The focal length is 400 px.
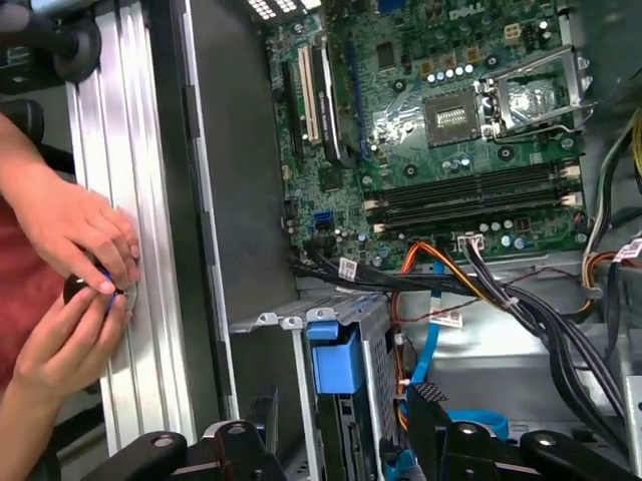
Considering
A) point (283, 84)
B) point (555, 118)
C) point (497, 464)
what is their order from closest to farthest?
point (497, 464) → point (555, 118) → point (283, 84)

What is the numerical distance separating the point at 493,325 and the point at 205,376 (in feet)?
0.790

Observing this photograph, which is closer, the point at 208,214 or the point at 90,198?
the point at 208,214

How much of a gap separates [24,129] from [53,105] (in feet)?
3.492

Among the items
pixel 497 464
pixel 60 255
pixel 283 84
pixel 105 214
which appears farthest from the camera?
pixel 105 214

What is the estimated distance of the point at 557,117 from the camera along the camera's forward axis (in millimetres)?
295

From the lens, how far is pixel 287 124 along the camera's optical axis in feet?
1.252

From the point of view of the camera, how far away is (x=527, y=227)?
306mm

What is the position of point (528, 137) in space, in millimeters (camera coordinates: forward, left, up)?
(309, -164, 84)

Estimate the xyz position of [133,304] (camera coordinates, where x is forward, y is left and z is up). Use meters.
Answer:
(0.473, 0.221, -0.071)

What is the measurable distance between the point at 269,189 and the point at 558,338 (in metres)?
0.242

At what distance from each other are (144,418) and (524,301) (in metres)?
0.439

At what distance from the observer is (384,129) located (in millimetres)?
349

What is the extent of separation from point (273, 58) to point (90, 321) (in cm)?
33.3

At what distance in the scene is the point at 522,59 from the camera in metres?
0.309

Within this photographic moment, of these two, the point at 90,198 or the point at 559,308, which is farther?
the point at 90,198

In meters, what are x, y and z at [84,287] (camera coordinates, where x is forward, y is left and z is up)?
(0.428, 0.254, -0.046)

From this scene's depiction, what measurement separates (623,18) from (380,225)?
0.195 metres

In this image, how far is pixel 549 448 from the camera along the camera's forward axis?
0.099 meters

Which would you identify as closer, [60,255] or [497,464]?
[497,464]

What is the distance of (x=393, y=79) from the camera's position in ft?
1.135

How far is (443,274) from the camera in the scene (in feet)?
0.980

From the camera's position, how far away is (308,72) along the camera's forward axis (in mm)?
357
